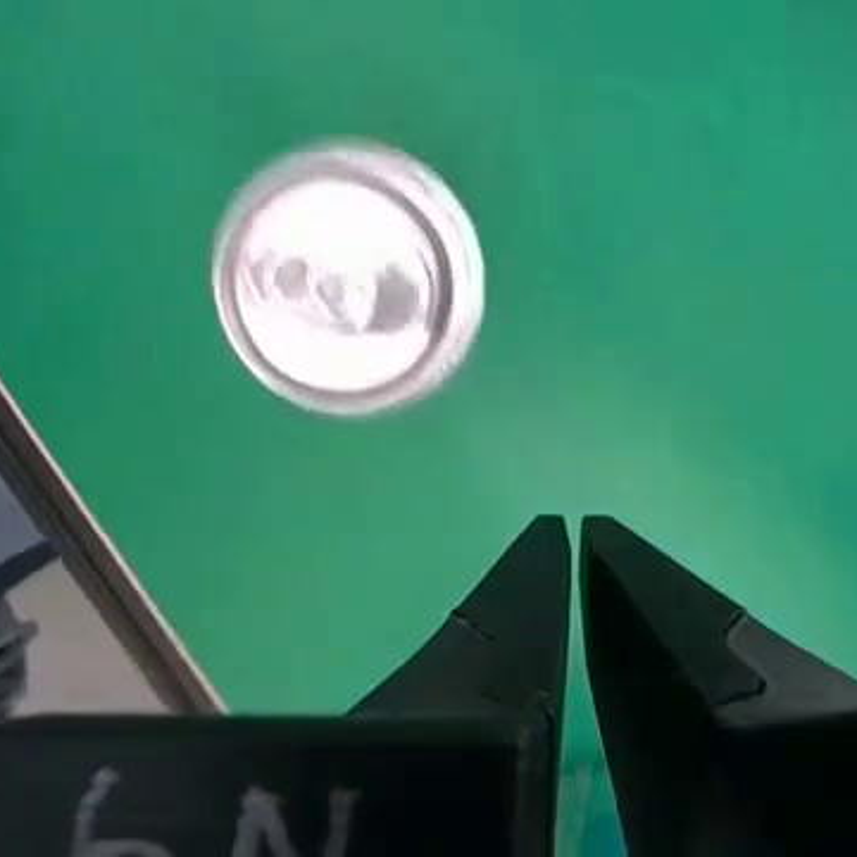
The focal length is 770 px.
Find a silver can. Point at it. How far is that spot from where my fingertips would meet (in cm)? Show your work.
Where the fingertips would meet: at (589, 552), depth ≈ 10.9 cm
Silver can: at (346, 253), depth ≈ 17.3 cm
Forward = object depth − fingertip depth = 17.3 − 10.9 = 6.4 cm
Right of the fingertips ≈ -4.8 cm
Down from the fingertips ≈ -5.6 cm
Straight-line distance = √(forward² + right² + down²) = √(6.4² + (-4.8)² + (-5.6)²) = 9.8 cm
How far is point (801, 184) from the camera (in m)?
0.29
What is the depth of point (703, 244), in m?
0.29
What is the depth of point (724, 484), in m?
0.32
